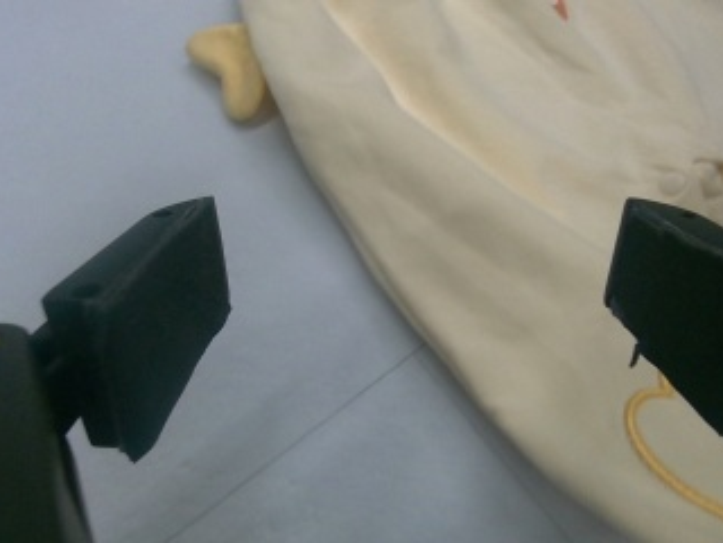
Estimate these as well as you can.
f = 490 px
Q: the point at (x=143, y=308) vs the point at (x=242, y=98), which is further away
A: the point at (x=242, y=98)
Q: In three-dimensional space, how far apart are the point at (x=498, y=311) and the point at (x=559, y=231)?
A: 1.5 inches
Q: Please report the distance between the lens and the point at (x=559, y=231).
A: 6.4 inches
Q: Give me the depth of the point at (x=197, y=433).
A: 5.7 inches
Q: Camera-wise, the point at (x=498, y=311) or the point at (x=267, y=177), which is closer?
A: the point at (x=498, y=311)
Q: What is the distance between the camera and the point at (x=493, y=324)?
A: 6.0 inches
